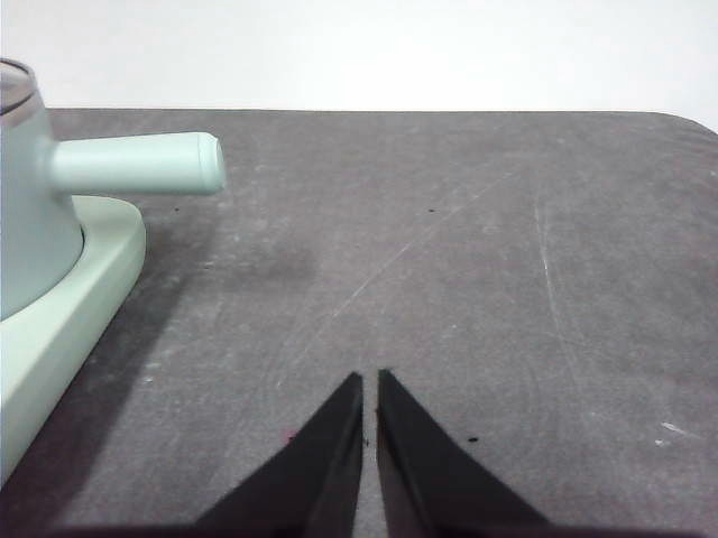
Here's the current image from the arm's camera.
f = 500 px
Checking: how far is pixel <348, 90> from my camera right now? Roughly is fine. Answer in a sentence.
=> That's 0.68 m.
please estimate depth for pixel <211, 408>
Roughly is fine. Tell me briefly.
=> Around 0.26 m.
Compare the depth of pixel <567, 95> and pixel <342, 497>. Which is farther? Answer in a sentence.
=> Pixel <567, 95>, it's more distant.
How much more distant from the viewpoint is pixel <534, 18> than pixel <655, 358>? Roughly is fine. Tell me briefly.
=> Estimated 0.34 m.
